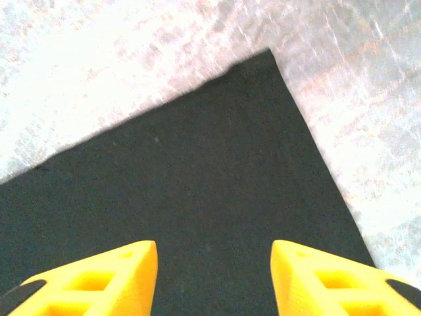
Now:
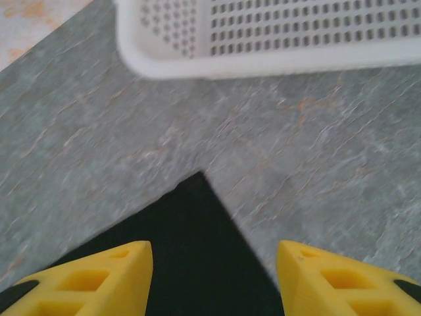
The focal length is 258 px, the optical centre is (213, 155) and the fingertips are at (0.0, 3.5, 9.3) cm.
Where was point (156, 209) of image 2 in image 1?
[190, 103]
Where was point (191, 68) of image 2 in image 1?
out of view
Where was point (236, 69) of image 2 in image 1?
out of view
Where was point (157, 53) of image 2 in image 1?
out of view
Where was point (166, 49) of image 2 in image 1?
out of view
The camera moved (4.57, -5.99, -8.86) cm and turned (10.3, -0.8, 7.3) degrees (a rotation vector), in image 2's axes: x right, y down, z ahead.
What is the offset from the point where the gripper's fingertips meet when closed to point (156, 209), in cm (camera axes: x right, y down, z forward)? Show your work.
Match in image 1: (190, 103)
Lens distortion: small
With the camera's turn undone = (190, 103) rotated by (-10.3, 0.8, -7.3) degrees = (191, 153)
Disparity in y = 153 - 209 = -56 px
Pixels from centre = 153 - 155 = -2 px
Depth = (focal length × move down - pixels from centre × move ahead) / disparity = (258 × (-5.99) - (-2) × (-8.86)) / (-56) = (-1545.42 - 17.72) / (-56) = -1563.14 / (-56) = 27.9 cm
Right of the camera = (x - centre x) × depth / focal length = (156 - 213) × 27.9 / 258 = -6.2 cm
Down from the camera = (y - centre y) × depth / focal length = (209 - 155) × 27.9 / 258 = 5.8 cm
From the fingertips = (right, down, depth) - fingertips = (-6.2, 5.8, 27.9) - (0.0, 3.5, 9.3) = (-6.2, 2.3, 18.6) cm
Between the fingers? no
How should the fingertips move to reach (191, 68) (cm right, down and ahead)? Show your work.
Match in image 1: out of view, so can't triangulate
Estimated depth ≈ 18.0 cm
Right of the camera = (x - centre x) × depth / focal length = (191 - 213) × 18.0 / 258 = -1.5 cm
Down from the camera = (y - centre y) × depth / focal length = (68 - 155) × 18.0 / 258 = -6.1 cm
From the fingertips = (right, down, depth) - fingertips = (-1.5, -6.1, 18.0) - (0.0, 3.5, 9.3) = (-1.5, -9.6, 8.7) cm
Between the fingers? no
